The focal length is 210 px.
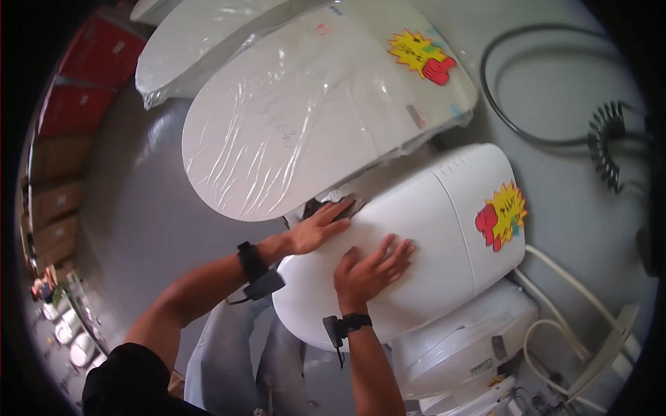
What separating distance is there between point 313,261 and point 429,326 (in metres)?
0.549

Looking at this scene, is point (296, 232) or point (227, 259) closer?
point (227, 259)

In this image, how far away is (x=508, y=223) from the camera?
0.403m

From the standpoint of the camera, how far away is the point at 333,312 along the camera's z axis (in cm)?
49.7

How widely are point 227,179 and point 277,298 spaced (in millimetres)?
307

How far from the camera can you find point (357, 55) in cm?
34.5

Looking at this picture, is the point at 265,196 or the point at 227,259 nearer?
the point at 227,259

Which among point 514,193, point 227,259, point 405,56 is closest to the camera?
point 227,259

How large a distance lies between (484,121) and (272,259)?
1.951 ft

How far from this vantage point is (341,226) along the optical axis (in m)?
0.381

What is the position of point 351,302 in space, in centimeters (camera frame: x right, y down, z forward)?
(2.4, 16.3, 41.6)

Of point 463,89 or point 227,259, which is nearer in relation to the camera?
point 227,259

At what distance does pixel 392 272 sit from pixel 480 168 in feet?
0.978

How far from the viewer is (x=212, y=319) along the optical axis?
0.468 m

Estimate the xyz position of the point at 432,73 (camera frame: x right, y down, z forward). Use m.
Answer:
(0.208, -0.334, 0.358)

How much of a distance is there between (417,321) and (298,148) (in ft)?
1.685

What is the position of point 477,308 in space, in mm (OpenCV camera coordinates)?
(468, 292, 576)

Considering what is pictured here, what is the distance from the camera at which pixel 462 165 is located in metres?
0.391

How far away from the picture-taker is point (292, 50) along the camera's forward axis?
1.107 feet

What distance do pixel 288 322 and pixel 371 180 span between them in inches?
22.33

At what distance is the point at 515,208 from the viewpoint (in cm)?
39.0

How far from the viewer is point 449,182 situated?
1.310 ft

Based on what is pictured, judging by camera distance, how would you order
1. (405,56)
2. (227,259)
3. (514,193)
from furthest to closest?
(514,193)
(405,56)
(227,259)
